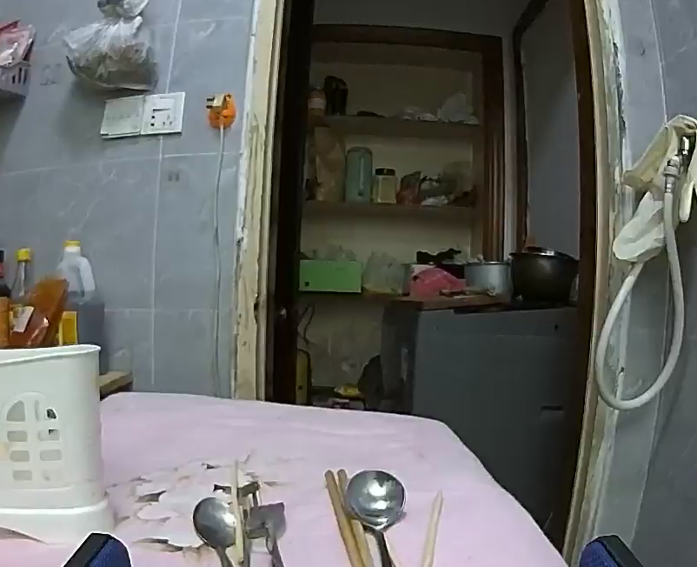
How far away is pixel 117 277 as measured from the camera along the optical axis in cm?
97.4

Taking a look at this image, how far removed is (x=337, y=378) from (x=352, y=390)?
120mm

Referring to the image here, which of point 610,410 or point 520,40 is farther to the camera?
point 520,40

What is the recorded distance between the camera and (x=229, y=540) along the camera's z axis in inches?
12.46

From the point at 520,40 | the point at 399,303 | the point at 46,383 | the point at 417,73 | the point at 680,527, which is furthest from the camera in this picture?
the point at 417,73

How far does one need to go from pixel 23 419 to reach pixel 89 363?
59 mm

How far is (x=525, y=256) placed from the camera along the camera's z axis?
1462 mm

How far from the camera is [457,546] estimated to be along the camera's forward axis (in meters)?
0.315

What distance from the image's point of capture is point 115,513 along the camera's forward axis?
347 mm

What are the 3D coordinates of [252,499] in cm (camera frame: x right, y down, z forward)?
(-7.8, 17.1, 40.0)

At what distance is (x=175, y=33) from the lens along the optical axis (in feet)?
3.226

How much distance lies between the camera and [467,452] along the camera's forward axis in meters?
0.544

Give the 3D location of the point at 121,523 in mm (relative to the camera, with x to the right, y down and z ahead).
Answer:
(-166, 167, 332)

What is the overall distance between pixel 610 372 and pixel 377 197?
4.883 feet

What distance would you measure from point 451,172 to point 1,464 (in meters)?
2.246

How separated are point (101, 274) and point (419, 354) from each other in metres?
0.779

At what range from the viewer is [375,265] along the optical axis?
231.1 cm

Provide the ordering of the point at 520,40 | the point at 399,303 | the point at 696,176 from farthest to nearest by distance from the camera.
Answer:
the point at 520,40
the point at 399,303
the point at 696,176

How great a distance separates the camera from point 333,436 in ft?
1.927

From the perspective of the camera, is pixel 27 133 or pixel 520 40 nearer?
pixel 27 133

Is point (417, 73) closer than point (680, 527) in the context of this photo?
No

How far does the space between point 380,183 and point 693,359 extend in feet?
5.383

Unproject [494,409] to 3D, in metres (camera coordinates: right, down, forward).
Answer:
(0.388, 0.323, 1.347)
